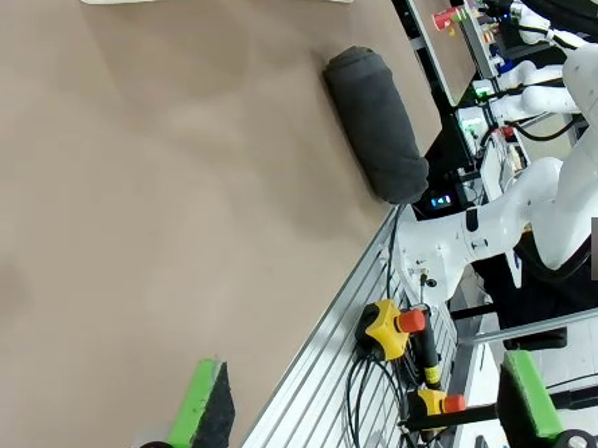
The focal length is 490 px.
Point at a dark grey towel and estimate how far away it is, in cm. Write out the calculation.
Pixel: (356, 77)
Edge pixels: (347, 50), (408, 202)
Apparent span = √((408 - 347)² + (202 - 50)²) = 164 px
Real span ≈ 20.9 cm
Distance from the camera = focal length × real span / apparent span = 490 × 20.9 / 164 = 62.4 cm
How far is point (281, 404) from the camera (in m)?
0.588
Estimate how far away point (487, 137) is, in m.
2.185
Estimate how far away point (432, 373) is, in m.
0.939
